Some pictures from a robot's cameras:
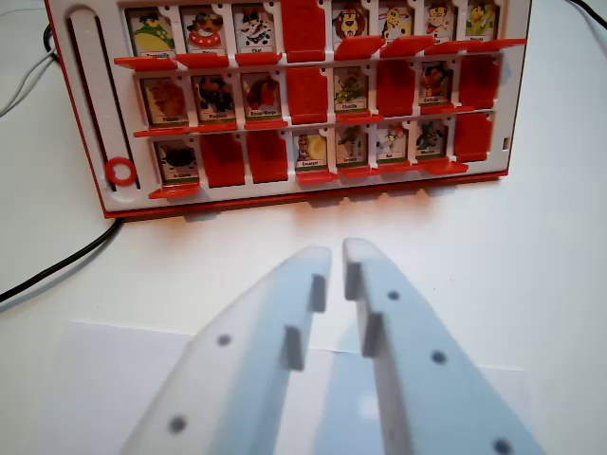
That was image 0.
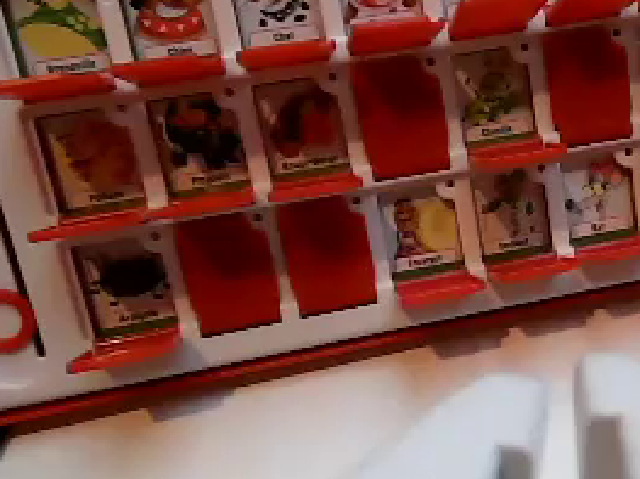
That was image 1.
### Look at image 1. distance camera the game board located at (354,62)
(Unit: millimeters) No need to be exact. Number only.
268

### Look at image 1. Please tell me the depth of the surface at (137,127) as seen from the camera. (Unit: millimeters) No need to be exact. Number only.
272

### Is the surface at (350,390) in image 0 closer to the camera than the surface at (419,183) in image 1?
yes

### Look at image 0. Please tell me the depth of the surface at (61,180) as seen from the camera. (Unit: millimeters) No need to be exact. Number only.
250

